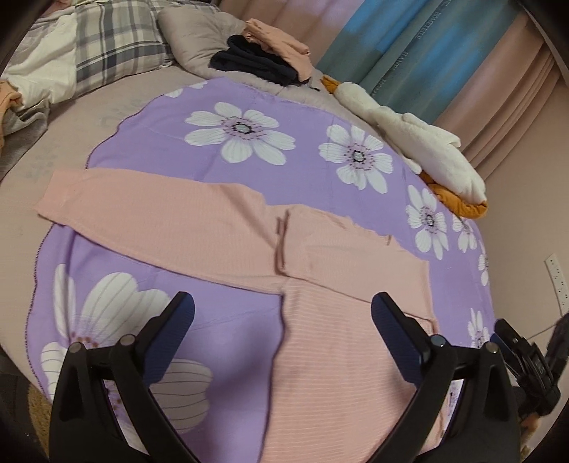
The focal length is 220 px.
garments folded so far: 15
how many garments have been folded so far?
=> 15 garments
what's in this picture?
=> a pinkish-beige long-sleeved top is spread out on a purple flowered sheet on a bed, with pillows and folded fabric around the edges and dark gripper parts in front.
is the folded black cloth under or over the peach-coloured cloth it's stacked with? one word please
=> under
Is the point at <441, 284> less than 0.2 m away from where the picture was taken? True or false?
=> False
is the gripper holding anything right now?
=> no, it doesn't look like it's holding anything.
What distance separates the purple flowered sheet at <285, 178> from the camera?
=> 0.392 m
